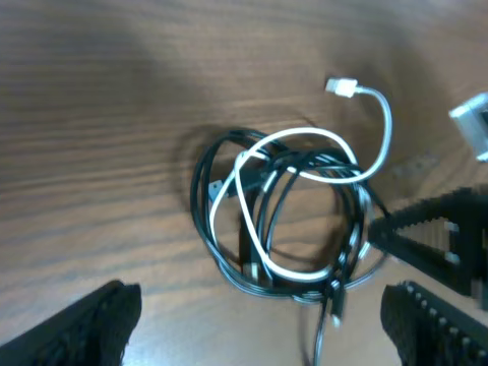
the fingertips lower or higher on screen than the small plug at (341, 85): lower
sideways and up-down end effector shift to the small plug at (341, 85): 0.071 m to the right and 0.020 m up
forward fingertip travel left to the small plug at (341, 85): 0.238 m
